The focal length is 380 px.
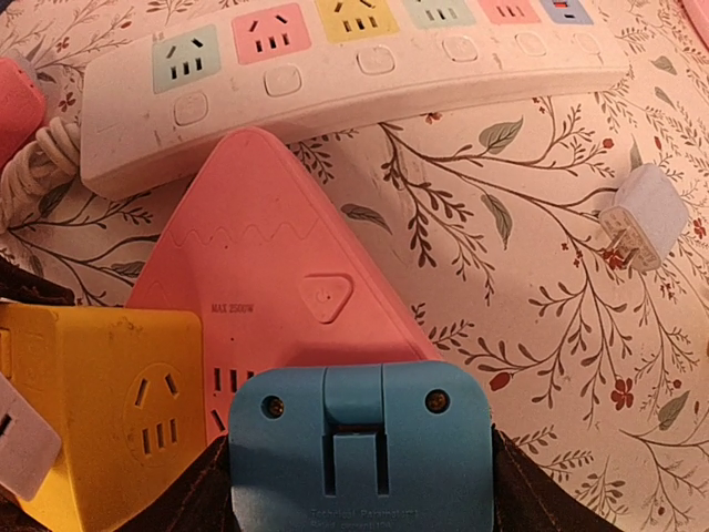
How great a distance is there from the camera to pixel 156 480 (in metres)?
0.085

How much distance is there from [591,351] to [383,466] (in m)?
0.141

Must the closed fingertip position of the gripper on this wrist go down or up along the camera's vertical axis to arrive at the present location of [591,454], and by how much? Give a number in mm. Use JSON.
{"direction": "down", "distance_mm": 49}

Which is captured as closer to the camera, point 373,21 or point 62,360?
point 62,360

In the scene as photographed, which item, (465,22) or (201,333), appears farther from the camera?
(465,22)

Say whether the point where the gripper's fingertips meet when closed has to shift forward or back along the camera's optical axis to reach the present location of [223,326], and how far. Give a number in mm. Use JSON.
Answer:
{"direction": "forward", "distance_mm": 21}

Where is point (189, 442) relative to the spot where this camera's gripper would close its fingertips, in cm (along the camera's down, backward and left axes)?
(0.5, -1.0, 5.5)

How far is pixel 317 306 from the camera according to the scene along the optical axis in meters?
0.108

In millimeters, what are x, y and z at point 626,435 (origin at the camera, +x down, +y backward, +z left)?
(95, -158, -150)

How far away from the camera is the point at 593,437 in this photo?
0.517 ft

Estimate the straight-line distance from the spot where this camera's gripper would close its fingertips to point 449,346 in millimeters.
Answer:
81

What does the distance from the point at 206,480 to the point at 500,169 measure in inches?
6.97

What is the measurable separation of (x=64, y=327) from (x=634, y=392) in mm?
243

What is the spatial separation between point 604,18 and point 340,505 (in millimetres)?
331

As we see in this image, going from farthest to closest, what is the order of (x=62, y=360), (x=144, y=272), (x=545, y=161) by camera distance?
1. (x=545, y=161)
2. (x=144, y=272)
3. (x=62, y=360)

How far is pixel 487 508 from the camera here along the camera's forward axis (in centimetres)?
7.2

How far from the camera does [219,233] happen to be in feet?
0.391

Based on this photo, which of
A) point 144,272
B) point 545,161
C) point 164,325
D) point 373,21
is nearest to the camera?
point 164,325

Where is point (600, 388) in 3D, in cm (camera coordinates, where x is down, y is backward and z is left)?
(6.5, -16.1, -12.8)

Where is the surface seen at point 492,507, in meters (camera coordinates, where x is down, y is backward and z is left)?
(0.057, -0.072, -0.032)

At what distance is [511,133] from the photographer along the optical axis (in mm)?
179

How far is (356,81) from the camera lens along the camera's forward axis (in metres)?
0.148

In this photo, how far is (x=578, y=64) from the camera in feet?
0.509

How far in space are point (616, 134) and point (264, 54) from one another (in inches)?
8.00

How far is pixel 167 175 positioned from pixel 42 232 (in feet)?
0.304

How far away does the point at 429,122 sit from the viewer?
0.178m

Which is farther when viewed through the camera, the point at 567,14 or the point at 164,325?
the point at 567,14
